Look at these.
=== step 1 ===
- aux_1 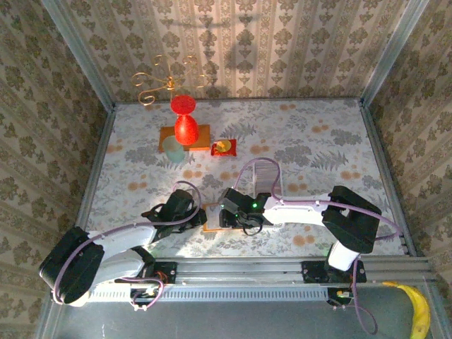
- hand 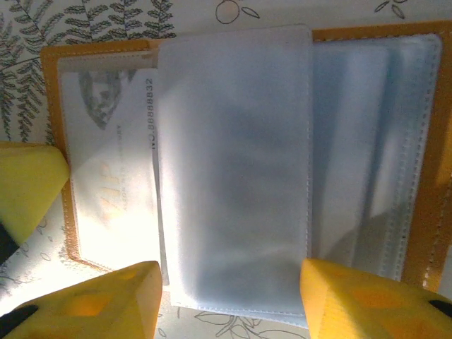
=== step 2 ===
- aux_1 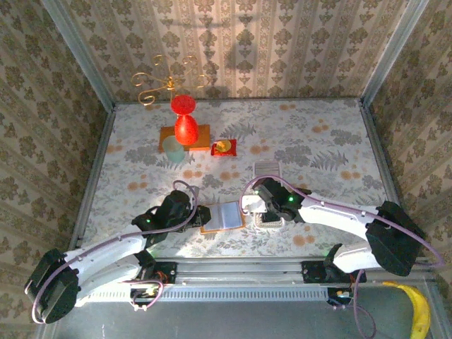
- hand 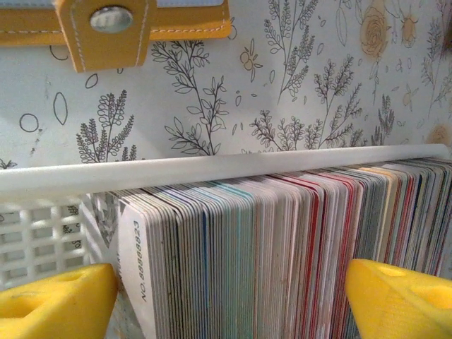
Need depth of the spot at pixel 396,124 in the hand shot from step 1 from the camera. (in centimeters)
roughly 8.2 centimeters
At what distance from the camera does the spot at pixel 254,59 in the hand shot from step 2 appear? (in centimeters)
roughly 13.5 centimeters
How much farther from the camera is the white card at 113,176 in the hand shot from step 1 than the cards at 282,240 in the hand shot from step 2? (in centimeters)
2.6 centimeters
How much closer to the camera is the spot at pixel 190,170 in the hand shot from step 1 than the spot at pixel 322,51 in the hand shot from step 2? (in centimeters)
5.8 centimeters
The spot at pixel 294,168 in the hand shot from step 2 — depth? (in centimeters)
roughly 10.8 centimeters
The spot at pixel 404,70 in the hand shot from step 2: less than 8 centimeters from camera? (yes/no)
no
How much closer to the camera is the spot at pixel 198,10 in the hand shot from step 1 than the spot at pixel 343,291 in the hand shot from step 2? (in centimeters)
2.2 centimeters
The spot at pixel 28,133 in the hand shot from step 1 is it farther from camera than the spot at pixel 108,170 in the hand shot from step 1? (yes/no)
yes
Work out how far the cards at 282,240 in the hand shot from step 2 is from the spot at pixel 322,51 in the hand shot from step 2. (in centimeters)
roughly 11.6 centimeters
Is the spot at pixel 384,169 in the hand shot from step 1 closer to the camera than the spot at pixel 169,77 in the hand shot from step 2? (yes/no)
yes
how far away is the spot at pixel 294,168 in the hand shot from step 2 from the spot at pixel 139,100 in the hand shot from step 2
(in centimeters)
roughly 6.8 centimeters
